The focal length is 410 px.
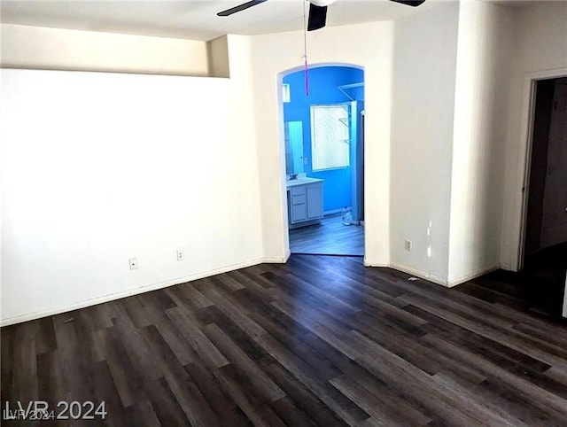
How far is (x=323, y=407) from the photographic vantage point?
8.04 feet

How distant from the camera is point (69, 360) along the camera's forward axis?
3094mm

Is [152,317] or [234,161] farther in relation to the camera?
[234,161]

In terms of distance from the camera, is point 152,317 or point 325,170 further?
point 325,170

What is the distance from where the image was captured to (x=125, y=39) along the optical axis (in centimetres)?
419

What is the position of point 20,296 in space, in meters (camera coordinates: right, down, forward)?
(-2.39, 0.75, 3.71)

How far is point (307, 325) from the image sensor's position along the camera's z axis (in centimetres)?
346

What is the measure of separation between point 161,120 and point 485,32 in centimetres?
320

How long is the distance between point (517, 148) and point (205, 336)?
360 centimetres

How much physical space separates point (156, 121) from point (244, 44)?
1322 mm

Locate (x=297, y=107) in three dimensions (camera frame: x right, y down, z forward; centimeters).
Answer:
(24, -185, 713)

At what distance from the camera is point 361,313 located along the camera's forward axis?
12.0ft

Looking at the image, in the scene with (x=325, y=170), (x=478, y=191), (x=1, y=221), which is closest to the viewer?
(x=1, y=221)

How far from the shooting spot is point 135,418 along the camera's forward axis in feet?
7.95

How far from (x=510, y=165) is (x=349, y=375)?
2.95 meters

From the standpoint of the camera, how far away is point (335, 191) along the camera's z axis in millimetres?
7812

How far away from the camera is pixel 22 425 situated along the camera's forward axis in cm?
240

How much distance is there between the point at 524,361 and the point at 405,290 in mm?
1362

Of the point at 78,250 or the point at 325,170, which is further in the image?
the point at 325,170

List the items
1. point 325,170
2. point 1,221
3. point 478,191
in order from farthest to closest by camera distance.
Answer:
point 325,170 → point 478,191 → point 1,221

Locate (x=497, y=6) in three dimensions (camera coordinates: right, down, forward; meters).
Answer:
(1.98, -1.91, 3.77)

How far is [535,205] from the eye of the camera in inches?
189

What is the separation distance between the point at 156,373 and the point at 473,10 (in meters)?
3.97
